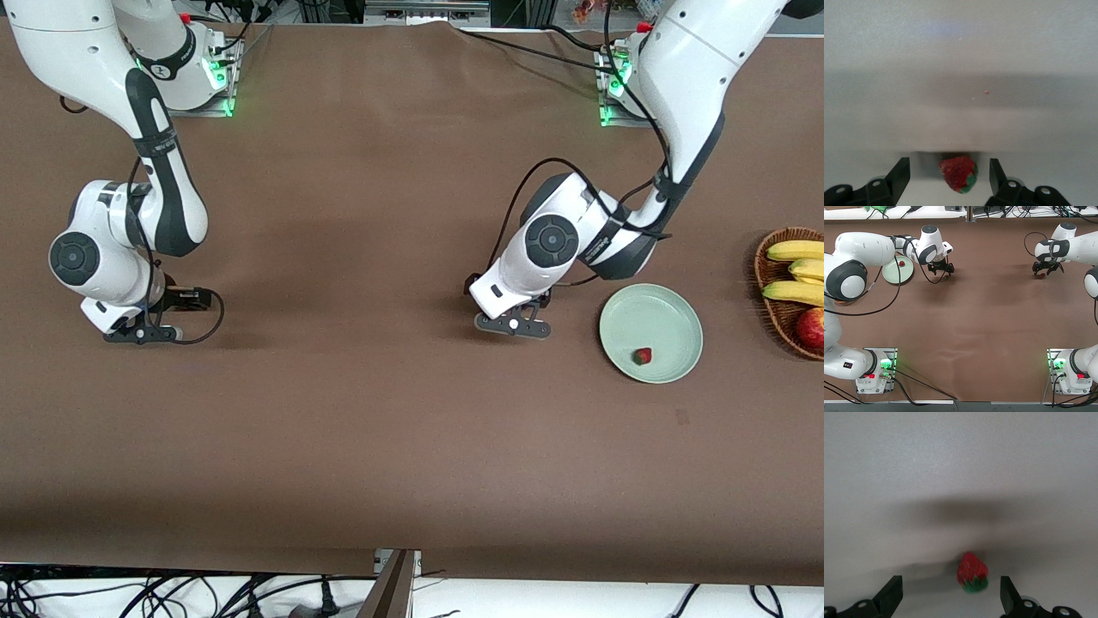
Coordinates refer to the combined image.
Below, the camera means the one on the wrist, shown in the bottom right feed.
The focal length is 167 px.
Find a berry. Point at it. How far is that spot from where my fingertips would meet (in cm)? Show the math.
Where the fingertips would meet: pixel (952, 579), depth ≈ 16.4 cm
Berry: pixel (972, 572), depth ≈ 16.1 cm
Ahead = object depth - fingertip depth = 16.1 - 16.4 = -0.3 cm
Right of the fingertips ≈ 2.0 cm
Down from the fingertips ≈ -0.8 cm
Total distance = √(ahead² + right² + down²) = √((-0.3)² + 2.0² + (-0.8)²) = 2.2 cm
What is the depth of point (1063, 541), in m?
0.184
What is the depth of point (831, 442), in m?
0.149
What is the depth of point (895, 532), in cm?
16.9
